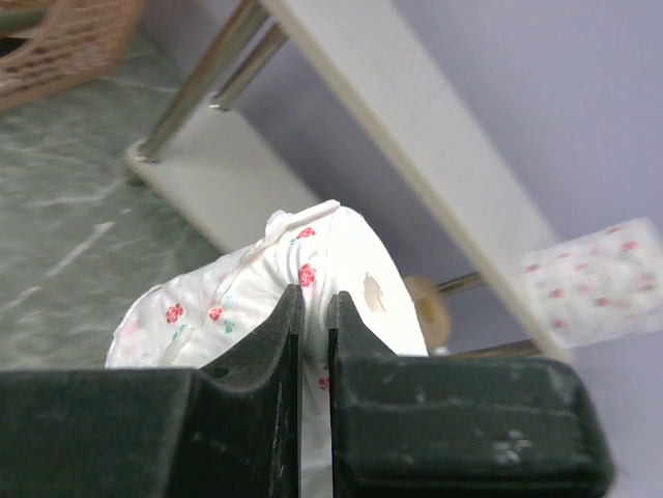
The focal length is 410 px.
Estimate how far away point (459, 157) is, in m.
0.44
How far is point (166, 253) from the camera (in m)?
0.54
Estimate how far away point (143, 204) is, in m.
0.55
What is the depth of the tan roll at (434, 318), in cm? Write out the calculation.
Actual size: about 10.7 cm
Opposite edges: (419, 276), (443, 344)
Size in the image = sqrt((443 - 419)^2 + (344 - 276)^2) = 72 px
Depth = focal length * actual size / size in the image = 410 * 10.7 / 72 = 60.9 cm
